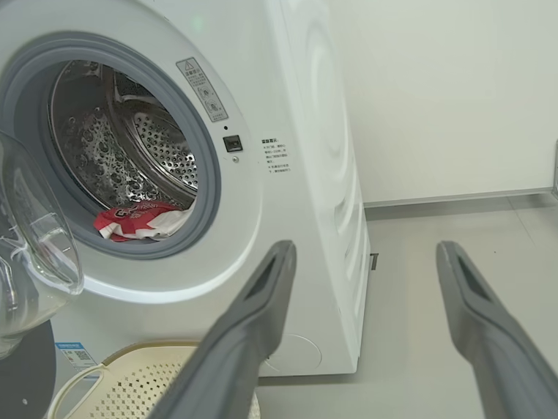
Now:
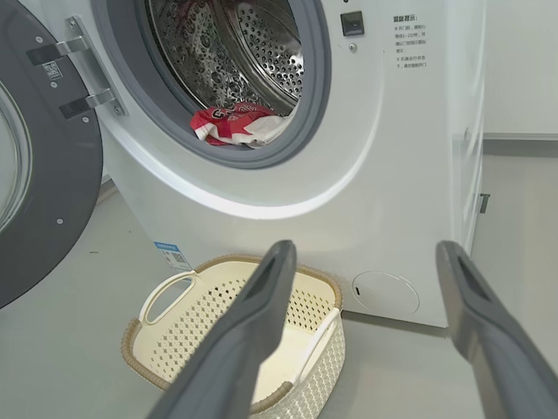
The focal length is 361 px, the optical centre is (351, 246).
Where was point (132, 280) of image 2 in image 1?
hidden
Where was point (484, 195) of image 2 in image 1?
[373, 255]
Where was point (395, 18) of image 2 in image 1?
[262, 141]
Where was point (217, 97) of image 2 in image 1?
[117, 195]
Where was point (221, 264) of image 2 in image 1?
[130, 353]
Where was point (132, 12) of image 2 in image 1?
[34, 133]
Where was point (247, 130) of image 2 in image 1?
[150, 225]
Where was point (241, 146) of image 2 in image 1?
[145, 240]
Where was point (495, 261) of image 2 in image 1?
[387, 309]
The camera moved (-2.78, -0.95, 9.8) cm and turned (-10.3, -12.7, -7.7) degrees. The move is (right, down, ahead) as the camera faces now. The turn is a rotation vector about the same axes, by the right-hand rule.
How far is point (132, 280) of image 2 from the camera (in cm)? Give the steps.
In image 1: hidden, so can't triangulate
Depth by eye ≈ 85.3 cm
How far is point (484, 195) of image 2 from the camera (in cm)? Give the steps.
In image 1: (373, 255)
Lens distortion: small
Without the rotation = (373, 255) rotated by (10.3, 12.7, 7.7) degrees = (460, 197)
Shift in x = 460 - 484 = -24 px
Pixels from centre = 460 - 351 = 109 px
Depth = (focal length * move right - pixels from centre * move ahead) / shift = (361 * (-2.78) - 109 * 9.8) / (-24) = (-1003.58 - 1068.2) / (-24) = -2071.78 / (-24) = 86.3 cm
